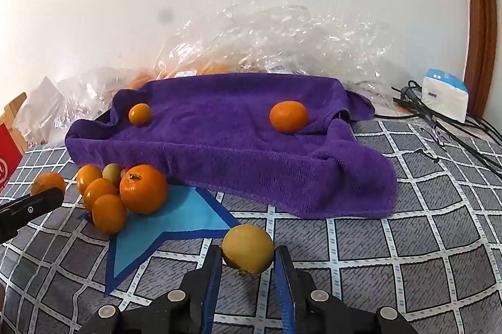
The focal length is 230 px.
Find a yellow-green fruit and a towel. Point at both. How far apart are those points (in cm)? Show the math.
Yellow-green fruit: at (248, 248), depth ≈ 10.7 cm
Towel: at (210, 135), depth ≈ 25.1 cm
Offset across the image ≈ 10.0 cm
Depth offset = 25.1 − 10.7 = 14.4 cm
Total distance = √(offset across the image² + depth offset²) = √(10.0² + 14.4²) = 17.5 cm
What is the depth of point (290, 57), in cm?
32.8
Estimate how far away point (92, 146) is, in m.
0.220
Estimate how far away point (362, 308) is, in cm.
10.8
